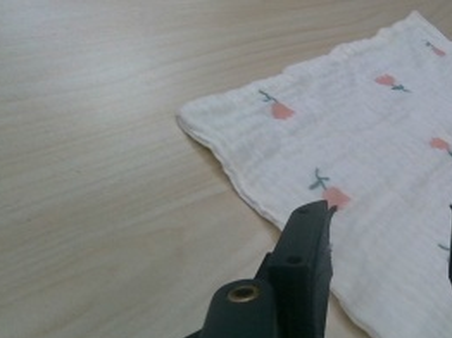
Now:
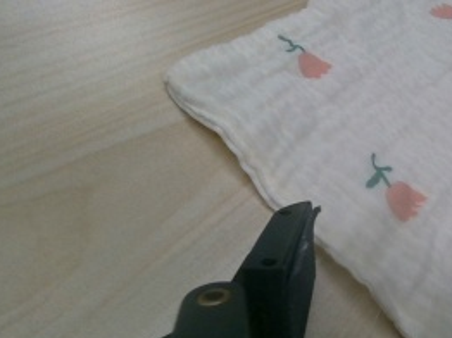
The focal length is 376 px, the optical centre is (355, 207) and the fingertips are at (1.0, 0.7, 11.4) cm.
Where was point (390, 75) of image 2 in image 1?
[338, 120]
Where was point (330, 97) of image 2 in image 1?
[291, 132]
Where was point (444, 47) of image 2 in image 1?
[381, 104]
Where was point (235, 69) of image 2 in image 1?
[226, 110]
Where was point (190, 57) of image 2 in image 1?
[195, 100]
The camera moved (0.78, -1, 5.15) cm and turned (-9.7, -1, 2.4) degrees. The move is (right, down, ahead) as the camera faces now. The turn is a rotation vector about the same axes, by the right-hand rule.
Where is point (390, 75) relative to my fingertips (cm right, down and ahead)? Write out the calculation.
Same point in image 1: (338, 120)
Lens distortion: too large to triangulate
Depth by eye ≈ 18.1 cm
Right of the camera = (x − centre x) × depth ÷ focal length = (390 − 355) × 18.1 ÷ 376 = 1.7 cm
Down from the camera = (y − centre y) × depth ÷ focal length = (75 − 207) × 18.1 ÷ 376 = -6.4 cm
Offset = (right, down, depth) − fingertips = (1.7, -6.4, 18.1) − (1.0, 0.7, 11.4) = (0.7, -7.1, 6.7) cm
Would closing now pinch that exact spot? no
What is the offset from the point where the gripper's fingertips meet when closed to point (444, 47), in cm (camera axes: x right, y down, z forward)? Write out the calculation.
Same point in image 1: (381, 104)
Lens distortion: too large to triangulate
Depth by eye ≈ 20.3 cm
Right of the camera = (x − centre x) × depth ÷ focal length = (444 − 355) × 20.3 ÷ 376 = 4.8 cm
Down from the camera = (y − centre y) × depth ÷ focal length = (47 − 207) × 20.3 ÷ 376 = -8.6 cm
Offset = (right, down, depth) − fingertips = (4.8, -8.6, 20.3) − (1.0, 0.7, 11.4) = (3.8, -9.3, 8.9) cm
Would closing now pinch that exact spot? no
